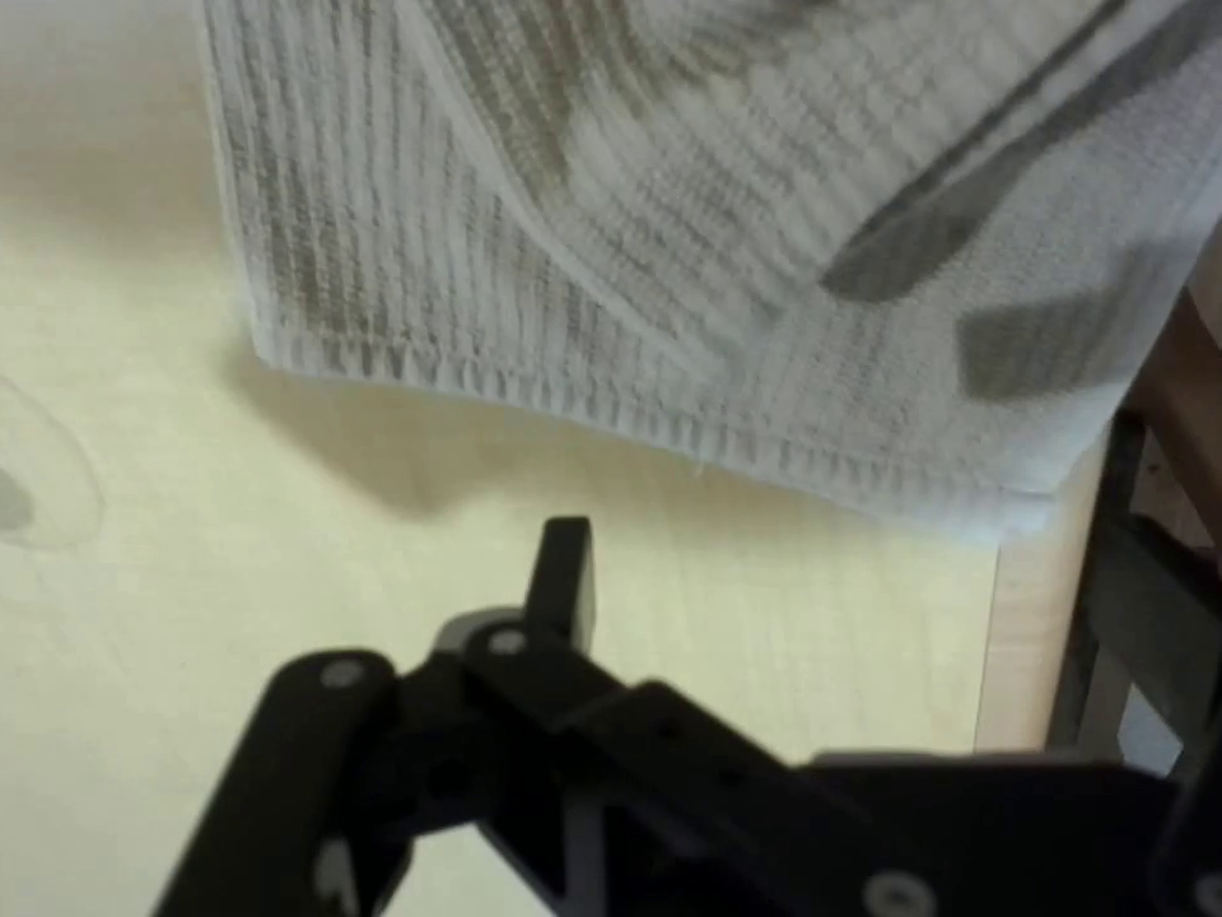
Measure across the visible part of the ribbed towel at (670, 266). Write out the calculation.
Real size ≈ 22.5 cm
Edge pixels: (245, 266), (1193, 266)
Apparent size = 1193 − 245 = 948 px
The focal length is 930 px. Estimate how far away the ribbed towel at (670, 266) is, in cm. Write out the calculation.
Distance = focal length × real size / apparent size = 930 × 22.5 / 948 = 22.1 cm
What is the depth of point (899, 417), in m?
0.237
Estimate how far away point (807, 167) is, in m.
0.198
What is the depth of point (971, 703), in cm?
30.5
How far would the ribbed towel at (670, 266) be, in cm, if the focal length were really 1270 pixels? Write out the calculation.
Distance = focal length × real size / apparent size = 1270 × 22.5 / 948 = 30.1 cm
